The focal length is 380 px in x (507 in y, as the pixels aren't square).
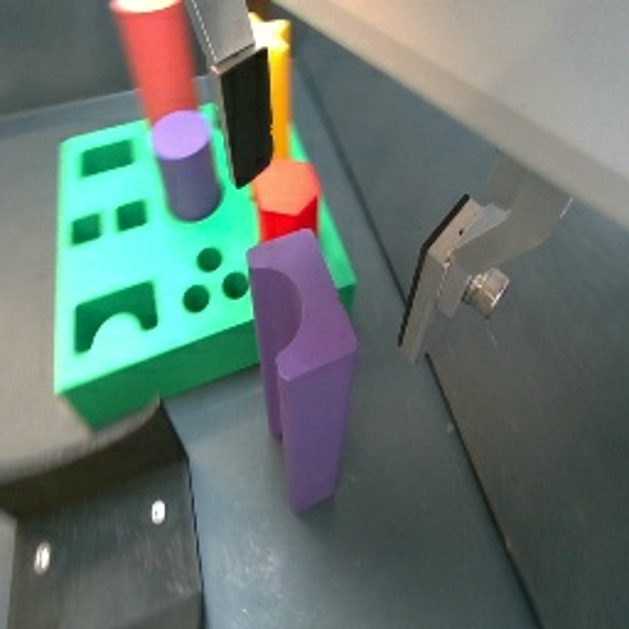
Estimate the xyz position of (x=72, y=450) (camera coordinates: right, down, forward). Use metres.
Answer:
(-0.147, 0.064, 0.238)

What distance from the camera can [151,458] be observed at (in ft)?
0.877

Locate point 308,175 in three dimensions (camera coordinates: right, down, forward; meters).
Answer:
(0.001, -0.078, 0.288)

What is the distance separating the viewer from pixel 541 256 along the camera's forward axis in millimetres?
274

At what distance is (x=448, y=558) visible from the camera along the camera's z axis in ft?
0.865

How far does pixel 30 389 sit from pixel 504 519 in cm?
37.7

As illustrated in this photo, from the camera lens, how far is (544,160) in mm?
68

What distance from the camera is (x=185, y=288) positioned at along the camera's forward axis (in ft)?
0.996

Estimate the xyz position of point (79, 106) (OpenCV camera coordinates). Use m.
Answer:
(-0.300, -0.206, 0.501)

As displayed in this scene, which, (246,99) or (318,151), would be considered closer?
(246,99)

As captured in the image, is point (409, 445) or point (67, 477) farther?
point (409, 445)

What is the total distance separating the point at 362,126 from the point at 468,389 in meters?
0.252

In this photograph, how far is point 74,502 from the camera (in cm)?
27.0

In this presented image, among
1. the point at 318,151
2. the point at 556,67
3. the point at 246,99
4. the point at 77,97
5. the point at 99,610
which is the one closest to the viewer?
the point at 556,67

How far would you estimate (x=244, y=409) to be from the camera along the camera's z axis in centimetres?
31.3

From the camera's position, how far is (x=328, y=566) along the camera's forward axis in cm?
26.1

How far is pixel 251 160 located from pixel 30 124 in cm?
48.8

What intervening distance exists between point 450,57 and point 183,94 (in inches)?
13.06

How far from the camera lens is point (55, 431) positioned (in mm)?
302

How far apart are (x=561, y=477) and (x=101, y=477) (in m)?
0.306

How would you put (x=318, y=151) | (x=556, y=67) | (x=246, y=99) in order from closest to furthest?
(x=556, y=67) → (x=246, y=99) → (x=318, y=151)

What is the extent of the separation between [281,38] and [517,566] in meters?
0.331
